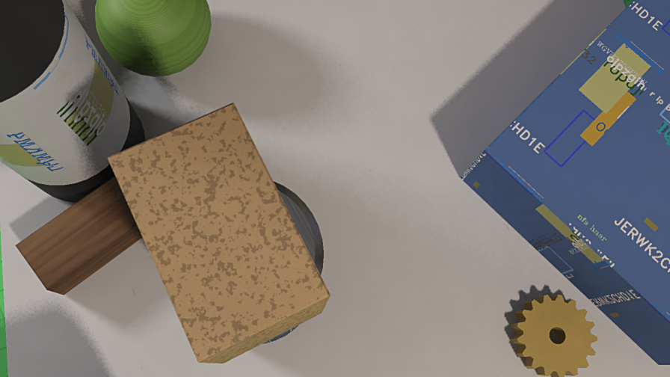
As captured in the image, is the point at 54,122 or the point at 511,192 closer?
the point at 54,122

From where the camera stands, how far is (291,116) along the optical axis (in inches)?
16.67

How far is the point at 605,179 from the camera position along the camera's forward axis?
0.36 m

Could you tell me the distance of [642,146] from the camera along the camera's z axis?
14.55 inches

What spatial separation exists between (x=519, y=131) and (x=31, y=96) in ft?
0.83

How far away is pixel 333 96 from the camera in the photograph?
42.9cm

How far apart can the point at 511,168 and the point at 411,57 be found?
0.12m

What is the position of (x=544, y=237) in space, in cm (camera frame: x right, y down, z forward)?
(12.6, 3.0, 38.6)

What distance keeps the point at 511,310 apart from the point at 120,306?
9.42 inches

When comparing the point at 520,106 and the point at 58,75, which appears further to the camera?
the point at 520,106

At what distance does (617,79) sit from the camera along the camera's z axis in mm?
380

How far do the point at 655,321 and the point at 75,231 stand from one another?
0.33m

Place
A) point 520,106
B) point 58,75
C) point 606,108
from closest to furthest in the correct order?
point 58,75
point 606,108
point 520,106

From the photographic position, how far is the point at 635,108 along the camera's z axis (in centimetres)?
37.6

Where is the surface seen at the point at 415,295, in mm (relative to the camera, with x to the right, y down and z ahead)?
(50, 66, 397)

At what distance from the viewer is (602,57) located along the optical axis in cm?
38.3

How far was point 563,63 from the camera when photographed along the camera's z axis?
1.464 feet

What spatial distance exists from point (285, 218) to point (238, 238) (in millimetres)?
17

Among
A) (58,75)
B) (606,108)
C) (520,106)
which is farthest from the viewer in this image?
(520,106)

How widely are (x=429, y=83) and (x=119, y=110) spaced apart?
20.3 centimetres

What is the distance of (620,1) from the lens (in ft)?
1.52

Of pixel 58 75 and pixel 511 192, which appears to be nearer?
pixel 58 75

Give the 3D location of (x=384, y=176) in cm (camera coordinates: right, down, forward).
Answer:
(3.2, -0.8, 41.6)
